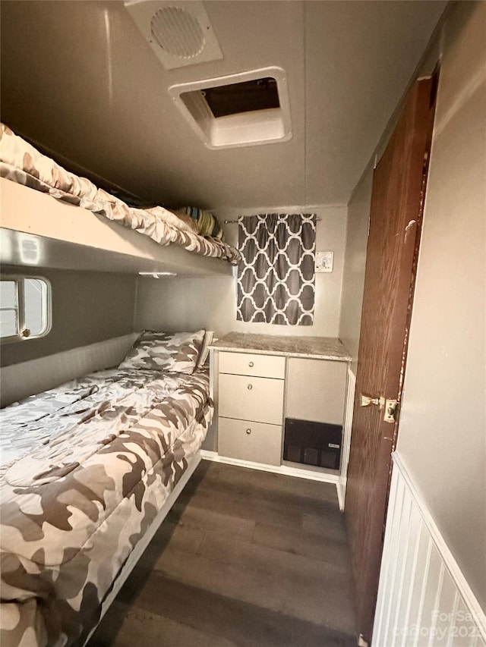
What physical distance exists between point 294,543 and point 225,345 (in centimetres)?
133

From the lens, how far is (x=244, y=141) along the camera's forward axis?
1.39 m

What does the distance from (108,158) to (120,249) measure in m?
0.92

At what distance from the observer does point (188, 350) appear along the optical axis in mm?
2449

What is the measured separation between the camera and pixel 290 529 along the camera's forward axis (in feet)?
5.33

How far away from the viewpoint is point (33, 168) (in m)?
0.77

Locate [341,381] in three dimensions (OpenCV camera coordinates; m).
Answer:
(0.72, 0.43, 1.95)

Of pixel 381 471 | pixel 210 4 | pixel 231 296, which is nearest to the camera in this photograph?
pixel 210 4

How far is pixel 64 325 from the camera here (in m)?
2.20

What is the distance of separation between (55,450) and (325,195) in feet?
8.07

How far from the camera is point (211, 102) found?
126 centimetres

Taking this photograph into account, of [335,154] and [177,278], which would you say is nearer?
[335,154]

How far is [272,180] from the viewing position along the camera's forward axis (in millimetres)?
1910

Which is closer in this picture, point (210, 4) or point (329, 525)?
point (210, 4)

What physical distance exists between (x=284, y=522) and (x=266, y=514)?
0.12m

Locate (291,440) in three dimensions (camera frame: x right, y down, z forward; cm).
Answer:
(38, 93, 211)

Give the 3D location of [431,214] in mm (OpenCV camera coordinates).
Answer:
(568, -329, 798)

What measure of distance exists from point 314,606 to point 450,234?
1.64m

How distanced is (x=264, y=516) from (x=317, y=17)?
235 cm

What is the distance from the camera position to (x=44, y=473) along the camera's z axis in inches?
41.1

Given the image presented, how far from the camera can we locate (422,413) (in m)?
0.77

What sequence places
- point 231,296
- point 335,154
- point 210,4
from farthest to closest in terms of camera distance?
point 231,296 → point 335,154 → point 210,4
